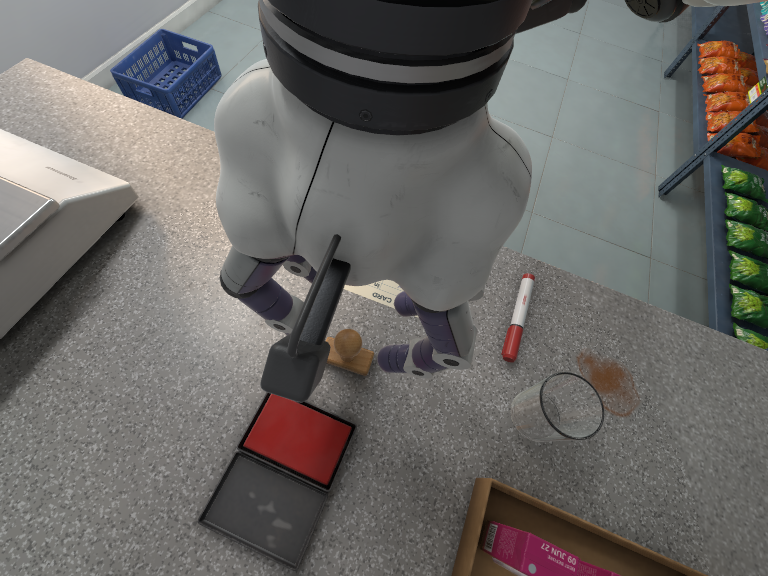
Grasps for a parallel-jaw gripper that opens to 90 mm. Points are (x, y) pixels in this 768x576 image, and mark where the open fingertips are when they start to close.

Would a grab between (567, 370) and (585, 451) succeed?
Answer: Yes

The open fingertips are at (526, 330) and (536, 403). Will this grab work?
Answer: No

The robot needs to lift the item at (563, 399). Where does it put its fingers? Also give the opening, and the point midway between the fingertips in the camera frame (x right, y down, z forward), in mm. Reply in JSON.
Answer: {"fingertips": [[539, 369], [575, 452]], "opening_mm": 89, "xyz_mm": [190, 133, 402]}

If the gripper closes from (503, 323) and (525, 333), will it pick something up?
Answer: Yes

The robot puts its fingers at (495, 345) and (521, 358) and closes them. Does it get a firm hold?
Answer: No

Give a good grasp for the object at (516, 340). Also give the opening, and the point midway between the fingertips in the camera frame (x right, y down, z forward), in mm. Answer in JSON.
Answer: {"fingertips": [[504, 312], [529, 322]], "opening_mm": 37, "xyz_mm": [184, 41, 505]}

